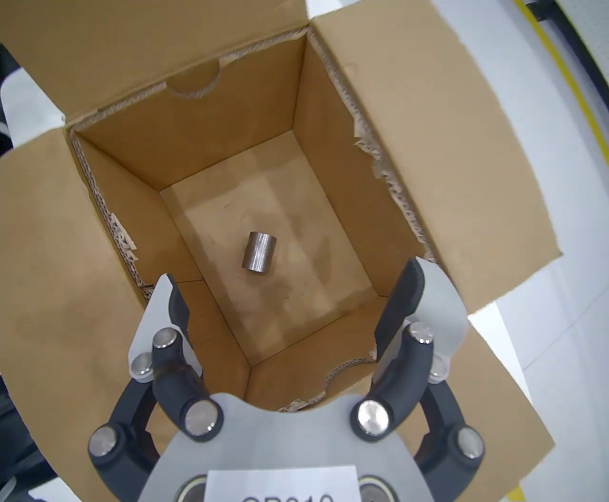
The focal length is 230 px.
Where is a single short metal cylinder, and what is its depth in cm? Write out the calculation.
Position in the image: (259, 251)
Edge pixels: (254, 273), (264, 233)
Apparent size = sqrt((264 - 254)^2 + (273 - 233)^2) = 41 px
Physical size: about 5.3 cm
Distance = focal length * physical size / apparent size = 230 * 5.3 / 41 = 29.7 cm
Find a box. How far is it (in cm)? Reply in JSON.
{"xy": [428, 157], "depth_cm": 19.6}
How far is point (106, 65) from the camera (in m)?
0.16
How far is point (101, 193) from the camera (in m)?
0.18
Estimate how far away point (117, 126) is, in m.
0.20
